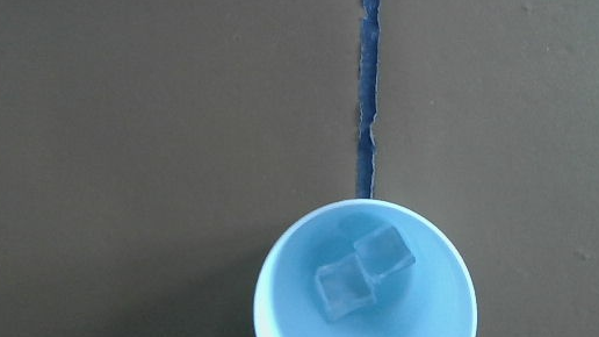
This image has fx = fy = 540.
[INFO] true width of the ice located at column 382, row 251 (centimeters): 2.3
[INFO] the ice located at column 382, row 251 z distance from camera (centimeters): 25.9
